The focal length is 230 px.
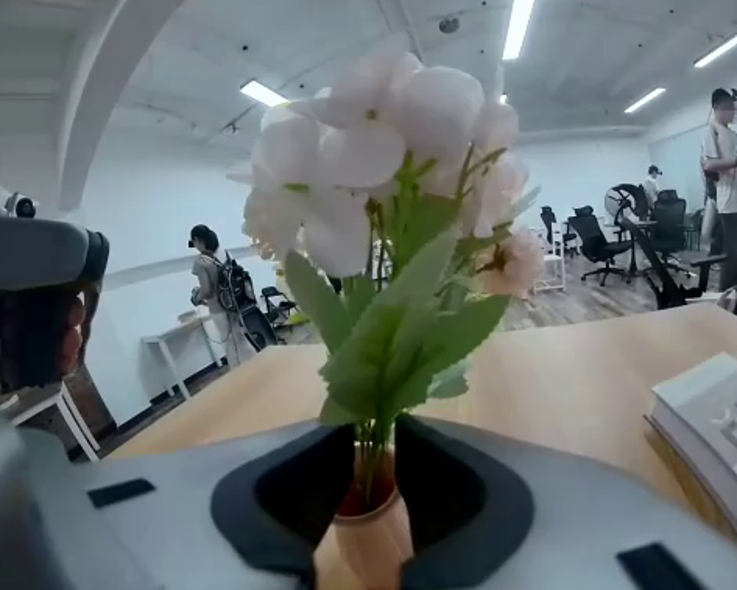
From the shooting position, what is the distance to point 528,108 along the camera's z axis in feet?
11.688

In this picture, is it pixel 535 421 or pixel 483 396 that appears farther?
pixel 483 396

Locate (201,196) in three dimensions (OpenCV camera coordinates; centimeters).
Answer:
(-228.3, -135.5, 272.4)

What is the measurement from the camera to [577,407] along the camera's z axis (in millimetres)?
214

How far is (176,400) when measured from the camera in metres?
1.959

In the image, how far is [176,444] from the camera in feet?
0.977

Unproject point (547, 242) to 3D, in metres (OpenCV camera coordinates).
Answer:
(3.846, -1.171, 4.261)

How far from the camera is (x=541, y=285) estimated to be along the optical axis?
8.649 feet

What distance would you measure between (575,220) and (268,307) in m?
4.568

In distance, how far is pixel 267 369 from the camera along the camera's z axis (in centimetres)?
54.0

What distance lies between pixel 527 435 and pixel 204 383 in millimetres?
3116

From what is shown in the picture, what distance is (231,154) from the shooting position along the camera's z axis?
10.288 feet

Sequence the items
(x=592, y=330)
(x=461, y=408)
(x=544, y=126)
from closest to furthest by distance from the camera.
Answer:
(x=461, y=408)
(x=592, y=330)
(x=544, y=126)

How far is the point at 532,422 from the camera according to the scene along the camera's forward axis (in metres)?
0.224

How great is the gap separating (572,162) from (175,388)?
788.5 cm

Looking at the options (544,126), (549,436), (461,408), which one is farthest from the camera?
(544,126)

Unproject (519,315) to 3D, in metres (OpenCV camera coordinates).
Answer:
(1.526, 0.198, 2.117)

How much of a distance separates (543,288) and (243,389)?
328.9cm

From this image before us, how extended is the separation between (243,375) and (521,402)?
0.583 m

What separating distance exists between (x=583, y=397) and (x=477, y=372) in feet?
0.535

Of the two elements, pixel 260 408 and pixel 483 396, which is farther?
pixel 260 408

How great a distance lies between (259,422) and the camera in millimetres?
338
